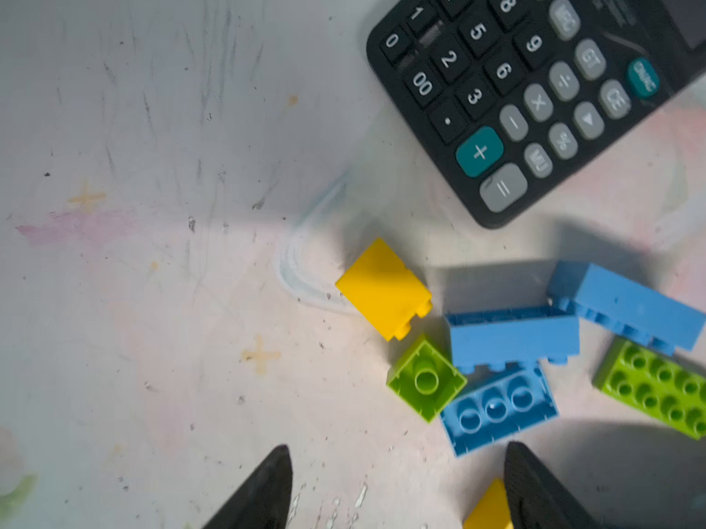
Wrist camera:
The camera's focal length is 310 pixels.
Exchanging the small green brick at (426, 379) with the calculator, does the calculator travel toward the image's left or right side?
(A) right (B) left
B
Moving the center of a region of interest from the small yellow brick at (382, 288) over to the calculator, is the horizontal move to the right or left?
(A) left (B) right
B
